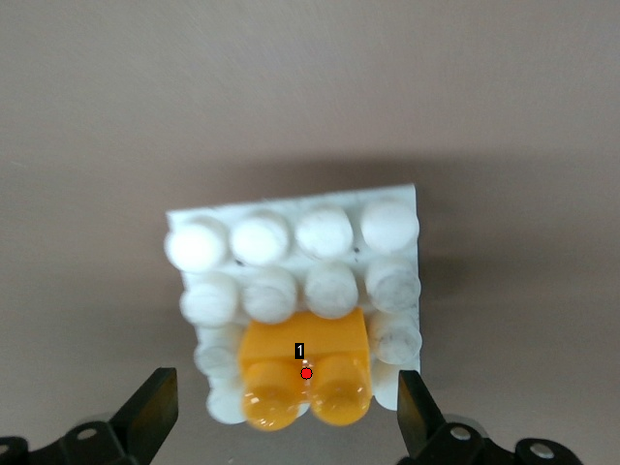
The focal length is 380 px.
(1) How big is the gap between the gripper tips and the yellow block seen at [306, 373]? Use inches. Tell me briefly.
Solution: The separation between the fingertips and the yellow block seen at [306, 373] measures 0.4 inches.
